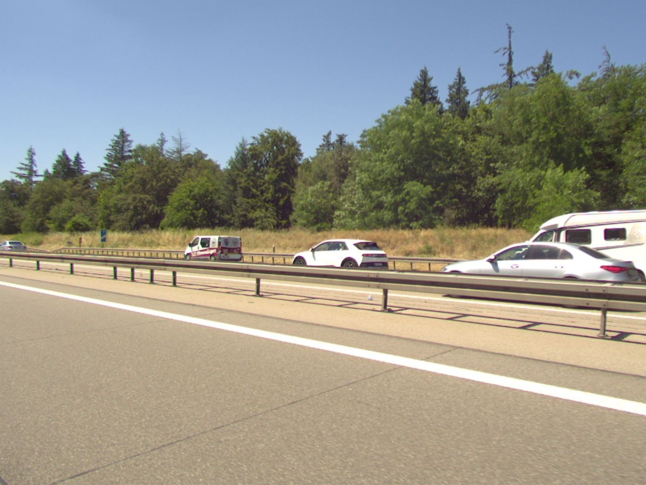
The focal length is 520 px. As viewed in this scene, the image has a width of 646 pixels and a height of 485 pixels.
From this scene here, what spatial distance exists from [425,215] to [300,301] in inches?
1243

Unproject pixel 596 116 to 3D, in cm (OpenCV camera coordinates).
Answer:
(2002, -898, 3620)

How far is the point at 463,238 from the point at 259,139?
51.7m

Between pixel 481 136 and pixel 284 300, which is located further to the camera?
pixel 481 136

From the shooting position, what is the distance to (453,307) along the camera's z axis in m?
10.8

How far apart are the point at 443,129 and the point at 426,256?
29.5m

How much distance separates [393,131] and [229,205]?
3746 centimetres

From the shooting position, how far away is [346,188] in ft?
194

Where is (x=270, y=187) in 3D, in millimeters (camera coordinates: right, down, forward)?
(-7430, -7788, 75444)

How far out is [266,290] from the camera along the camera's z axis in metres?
15.2

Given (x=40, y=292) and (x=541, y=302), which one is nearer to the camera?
(x=541, y=302)

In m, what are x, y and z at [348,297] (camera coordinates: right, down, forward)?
(0.68, 1.35, 13.13)

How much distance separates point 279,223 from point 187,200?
16.0 meters

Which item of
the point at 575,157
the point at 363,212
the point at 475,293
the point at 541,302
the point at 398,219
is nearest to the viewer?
the point at 541,302

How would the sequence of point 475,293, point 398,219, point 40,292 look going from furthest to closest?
point 398,219 > point 40,292 > point 475,293

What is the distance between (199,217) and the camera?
7763 centimetres

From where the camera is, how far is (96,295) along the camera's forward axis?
547 inches

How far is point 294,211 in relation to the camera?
234 feet

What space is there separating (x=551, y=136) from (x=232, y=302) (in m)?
32.4

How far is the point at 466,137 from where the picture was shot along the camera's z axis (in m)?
47.9

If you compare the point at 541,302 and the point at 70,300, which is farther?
the point at 70,300

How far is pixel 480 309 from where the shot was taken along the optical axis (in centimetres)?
1045

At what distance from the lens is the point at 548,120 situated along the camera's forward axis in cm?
3722
